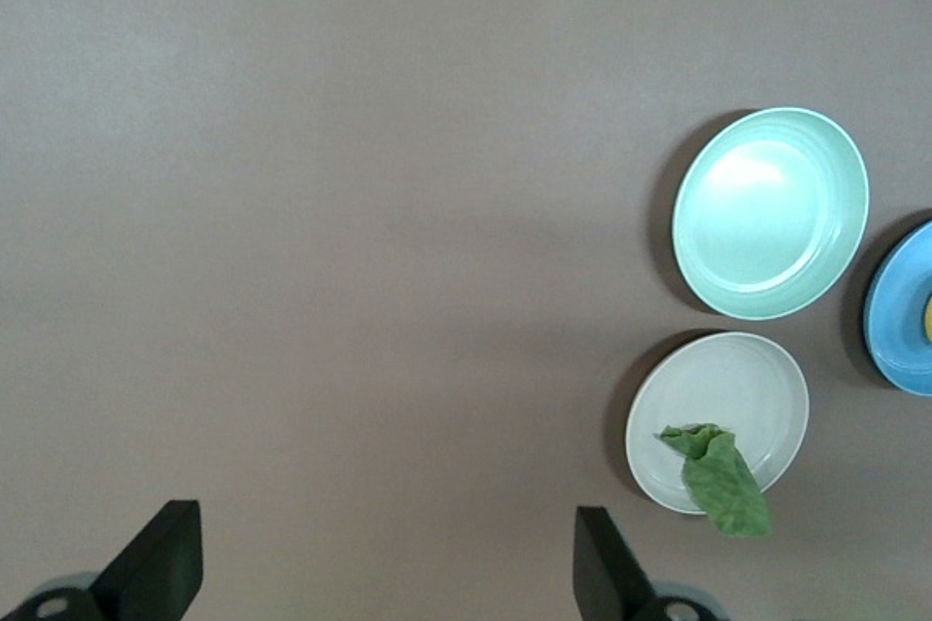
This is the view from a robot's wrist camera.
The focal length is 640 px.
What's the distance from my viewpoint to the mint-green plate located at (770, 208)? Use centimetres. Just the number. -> 60.1
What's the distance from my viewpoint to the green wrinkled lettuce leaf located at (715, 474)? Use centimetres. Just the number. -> 64.2
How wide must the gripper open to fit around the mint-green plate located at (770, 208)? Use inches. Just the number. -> 7.8
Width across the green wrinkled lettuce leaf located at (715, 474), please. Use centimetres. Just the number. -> 6.4
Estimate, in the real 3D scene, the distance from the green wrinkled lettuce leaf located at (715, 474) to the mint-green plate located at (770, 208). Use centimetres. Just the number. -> 27.1
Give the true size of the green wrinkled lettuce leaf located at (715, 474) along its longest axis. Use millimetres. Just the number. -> 122
